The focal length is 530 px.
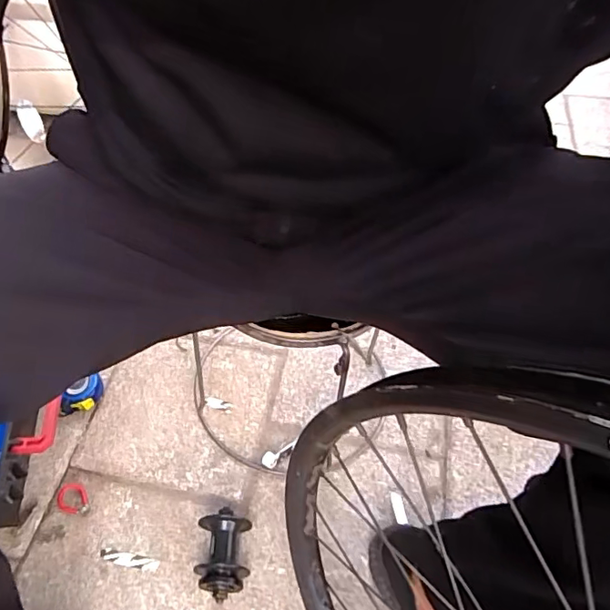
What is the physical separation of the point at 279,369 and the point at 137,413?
222 millimetres

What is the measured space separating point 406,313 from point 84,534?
0.504 metres

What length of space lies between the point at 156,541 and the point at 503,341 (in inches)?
19.34

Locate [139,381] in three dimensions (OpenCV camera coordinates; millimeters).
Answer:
(-252, 118, 773)

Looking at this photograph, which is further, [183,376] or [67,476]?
[183,376]

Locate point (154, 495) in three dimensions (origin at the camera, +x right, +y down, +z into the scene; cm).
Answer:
(-19.9, 25.2, 66.1)

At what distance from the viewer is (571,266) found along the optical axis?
33.7 centimetres

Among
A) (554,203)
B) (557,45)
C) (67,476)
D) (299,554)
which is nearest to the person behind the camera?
(557,45)

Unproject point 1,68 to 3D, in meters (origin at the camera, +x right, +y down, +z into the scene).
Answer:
(-0.480, -0.371, 0.813)

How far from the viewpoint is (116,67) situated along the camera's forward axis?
10.81 inches

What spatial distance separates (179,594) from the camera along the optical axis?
583 millimetres

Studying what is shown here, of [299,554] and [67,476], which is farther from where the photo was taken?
[67,476]

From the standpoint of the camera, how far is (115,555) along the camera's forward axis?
0.606 m

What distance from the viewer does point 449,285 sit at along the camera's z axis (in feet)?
1.252

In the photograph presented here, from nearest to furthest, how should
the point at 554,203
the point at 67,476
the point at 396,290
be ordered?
the point at 554,203 → the point at 396,290 → the point at 67,476

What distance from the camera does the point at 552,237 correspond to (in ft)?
1.143

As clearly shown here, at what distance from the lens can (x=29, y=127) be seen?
2.857 feet

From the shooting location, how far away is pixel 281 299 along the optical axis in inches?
16.59

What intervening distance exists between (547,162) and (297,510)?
0.317 m

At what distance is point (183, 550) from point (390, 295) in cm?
43.2

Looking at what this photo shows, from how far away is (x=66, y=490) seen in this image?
0.656 metres

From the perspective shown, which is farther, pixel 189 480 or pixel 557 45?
pixel 189 480

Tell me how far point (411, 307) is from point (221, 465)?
1.357 ft
